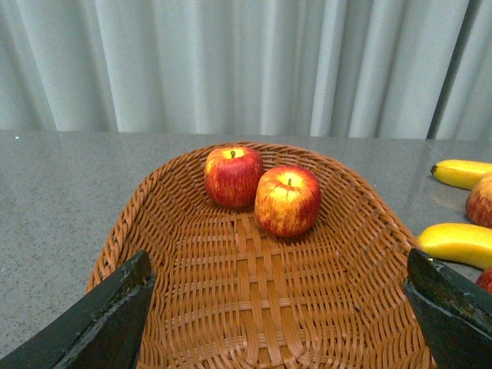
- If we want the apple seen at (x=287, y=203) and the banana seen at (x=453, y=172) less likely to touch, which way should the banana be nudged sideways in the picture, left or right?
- right
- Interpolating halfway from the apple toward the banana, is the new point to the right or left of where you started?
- right
